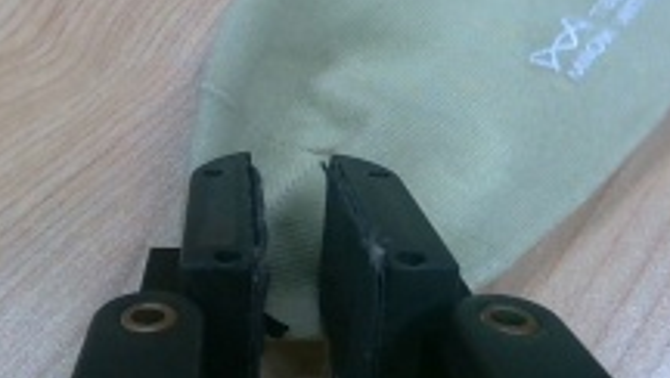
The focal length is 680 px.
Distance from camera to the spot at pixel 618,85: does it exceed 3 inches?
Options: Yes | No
Yes
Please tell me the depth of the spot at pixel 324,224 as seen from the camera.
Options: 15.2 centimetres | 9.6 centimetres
9.6 centimetres
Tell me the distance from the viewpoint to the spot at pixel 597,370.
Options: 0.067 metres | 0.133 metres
0.067 metres
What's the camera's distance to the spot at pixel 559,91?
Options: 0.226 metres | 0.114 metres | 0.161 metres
0.114 metres
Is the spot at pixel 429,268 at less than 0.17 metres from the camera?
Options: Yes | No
Yes
